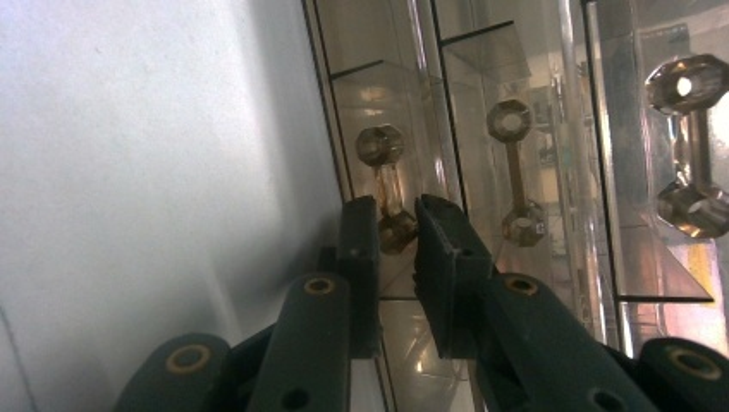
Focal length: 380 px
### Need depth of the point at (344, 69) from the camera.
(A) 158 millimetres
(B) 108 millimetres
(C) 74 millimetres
(B) 108 millimetres

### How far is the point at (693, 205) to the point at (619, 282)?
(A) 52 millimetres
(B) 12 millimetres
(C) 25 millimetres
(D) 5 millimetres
(C) 25 millimetres

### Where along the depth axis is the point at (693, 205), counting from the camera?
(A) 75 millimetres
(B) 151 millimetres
(A) 75 millimetres

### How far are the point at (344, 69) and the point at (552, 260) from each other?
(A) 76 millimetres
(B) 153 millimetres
(A) 76 millimetres

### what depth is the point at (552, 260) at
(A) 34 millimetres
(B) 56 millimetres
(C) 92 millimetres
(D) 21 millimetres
(C) 92 millimetres

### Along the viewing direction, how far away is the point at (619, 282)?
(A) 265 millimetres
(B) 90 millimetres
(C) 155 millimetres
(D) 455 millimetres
(B) 90 millimetres

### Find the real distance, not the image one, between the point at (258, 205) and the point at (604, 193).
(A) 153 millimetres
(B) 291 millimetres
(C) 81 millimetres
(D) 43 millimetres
(C) 81 millimetres

